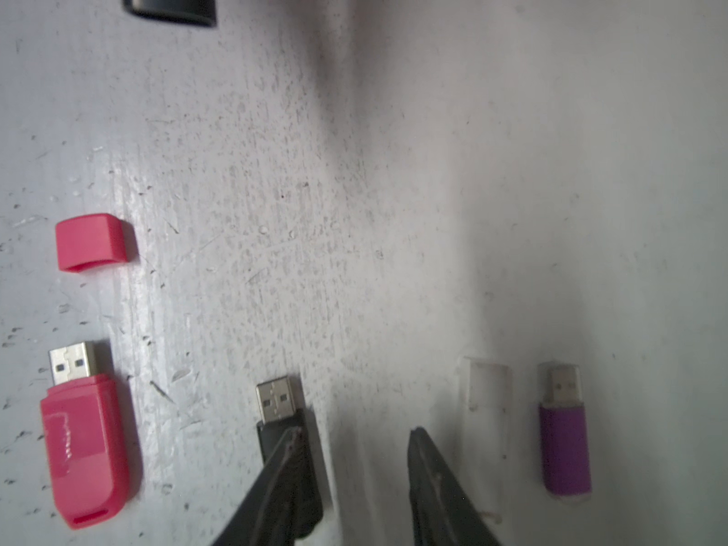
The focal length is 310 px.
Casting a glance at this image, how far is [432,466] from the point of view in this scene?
0.253 feet

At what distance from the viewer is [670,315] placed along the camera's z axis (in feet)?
0.488

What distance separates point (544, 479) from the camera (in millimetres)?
129

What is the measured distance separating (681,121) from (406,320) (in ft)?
0.570

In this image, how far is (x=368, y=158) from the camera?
0.435 feet

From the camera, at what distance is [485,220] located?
0.138m

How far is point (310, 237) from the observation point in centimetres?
12.5

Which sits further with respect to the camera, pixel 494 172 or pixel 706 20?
pixel 706 20

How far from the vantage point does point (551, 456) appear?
126 millimetres

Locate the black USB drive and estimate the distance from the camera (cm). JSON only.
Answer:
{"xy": [281, 411], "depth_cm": 11.6}

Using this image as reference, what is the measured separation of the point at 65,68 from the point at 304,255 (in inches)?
4.60

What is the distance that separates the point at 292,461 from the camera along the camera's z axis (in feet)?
0.271

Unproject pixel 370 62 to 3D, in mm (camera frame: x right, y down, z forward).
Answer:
(2, -88, 137)

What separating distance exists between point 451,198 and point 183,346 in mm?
123

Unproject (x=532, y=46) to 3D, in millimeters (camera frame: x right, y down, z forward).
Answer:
(82, -103, 151)

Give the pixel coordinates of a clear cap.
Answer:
(486, 383)

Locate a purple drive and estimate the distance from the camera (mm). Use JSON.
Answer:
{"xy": [564, 424], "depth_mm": 127}

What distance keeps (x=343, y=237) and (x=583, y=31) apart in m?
0.158

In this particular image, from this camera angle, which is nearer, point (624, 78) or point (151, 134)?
point (151, 134)
